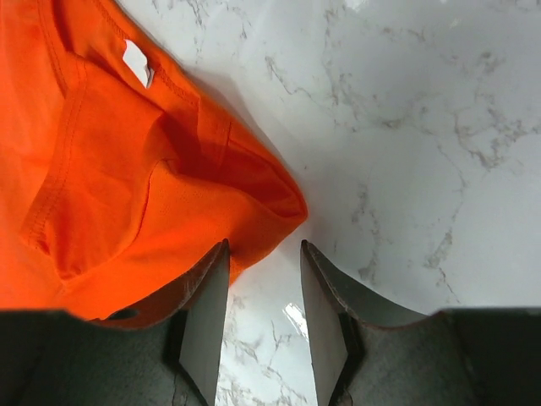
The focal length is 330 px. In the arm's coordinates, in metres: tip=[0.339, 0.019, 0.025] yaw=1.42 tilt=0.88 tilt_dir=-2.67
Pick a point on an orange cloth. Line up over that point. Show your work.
Orange cloth: pixel (127, 177)
Going straight down, the gripper lands at: (271, 246)
Error right in the picture: about -0.108 m
Error up in the picture: about 0.026 m
Picture right, in the arm's axes = (cos(yaw), sin(yaw)) = (cos(1.42), sin(1.42)) = (0.150, 0.989)
Picture up, in the arm's axes = (-sin(yaw), cos(yaw)) = (-0.989, 0.150)
Move = error right * picture right + error up * picture up = -0.108 * (0.150, 0.989) + 0.026 * (-0.989, 0.150) = (-0.042, -0.103) m
New position = tip + move = (0.339, 0.019) + (-0.042, -0.103) = (0.297, -0.084) m
Length of the move = sqrt((-0.042)^2 + (-0.103)^2) = 0.111 m
Lined up to begin with (within 0.02 m)? 0.111 >= 0.02, so no
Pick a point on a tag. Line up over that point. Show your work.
Tag: pixel (133, 58)
Going straight down, the gripper lands at: (271, 246)
Error right in the picture: about -0.088 m
Error up in the picture: about 0.094 m
Picture right, in the arm's axes = (cos(yaw), sin(yaw)) = (cos(1.42), sin(1.42)) = (0.150, 0.989)
Picture up, in the arm's axes = (-sin(yaw), cos(yaw)) = (-0.989, 0.150)
Move = error right * picture right + error up * picture up = -0.088 * (0.150, 0.989) + 0.094 * (-0.989, 0.150) = (-0.106, -0.073) m
New position = tip + move = (0.339, 0.019) + (-0.106, -0.073) = (0.233, -0.054) m
Length of the move = sqrt((-0.106)^2 + (-0.073)^2) = 0.129 m
Lined up to begin with (within 0.02 m)? 0.129 >= 0.02, so no
